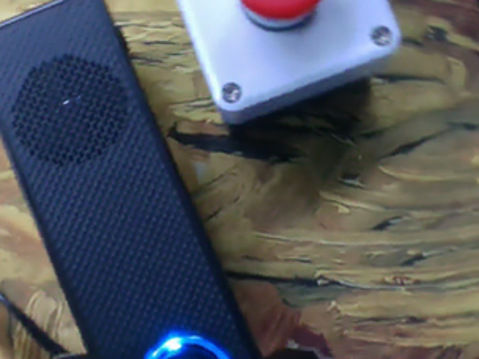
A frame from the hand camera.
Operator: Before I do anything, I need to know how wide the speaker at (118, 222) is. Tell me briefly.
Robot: To grasp the speaker at (118, 222), the gripper must open about 5.6cm.
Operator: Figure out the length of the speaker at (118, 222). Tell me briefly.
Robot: Based on the photo, the length of the speaker at (118, 222) is estimated at 13.6cm.
